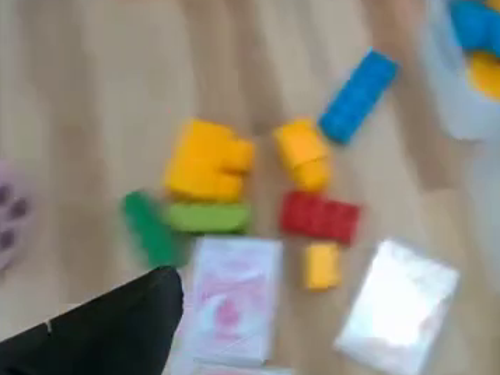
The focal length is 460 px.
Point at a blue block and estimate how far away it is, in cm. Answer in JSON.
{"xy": [357, 94], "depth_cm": 41.0}
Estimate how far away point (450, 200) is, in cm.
39.5
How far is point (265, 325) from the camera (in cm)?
34.2
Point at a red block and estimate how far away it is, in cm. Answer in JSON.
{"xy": [320, 218], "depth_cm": 36.6}
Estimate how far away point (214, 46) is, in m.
0.436
